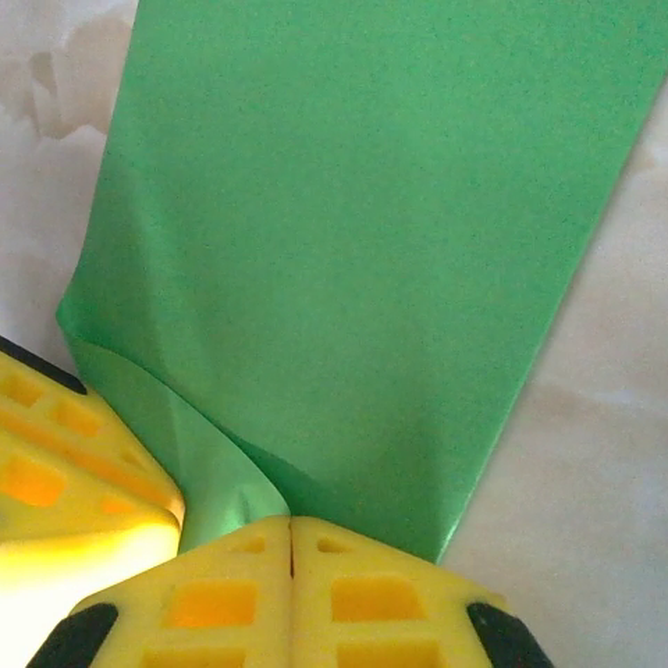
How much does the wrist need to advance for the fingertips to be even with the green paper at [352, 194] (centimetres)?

2.0 cm

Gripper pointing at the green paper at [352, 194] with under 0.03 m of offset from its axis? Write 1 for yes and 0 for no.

0

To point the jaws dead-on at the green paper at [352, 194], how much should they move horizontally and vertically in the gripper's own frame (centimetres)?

right by 1.0 cm / up by 5.5 cm

